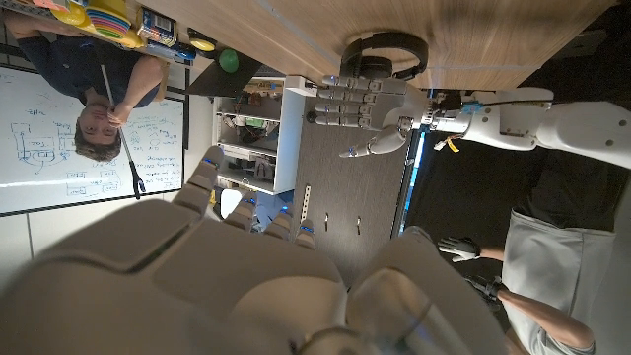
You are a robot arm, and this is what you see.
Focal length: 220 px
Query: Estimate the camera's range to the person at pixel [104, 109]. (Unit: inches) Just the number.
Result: 46.0
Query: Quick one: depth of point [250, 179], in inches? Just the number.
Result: 81.7
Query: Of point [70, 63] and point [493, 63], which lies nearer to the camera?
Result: point [493, 63]
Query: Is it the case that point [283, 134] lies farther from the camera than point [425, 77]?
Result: Yes
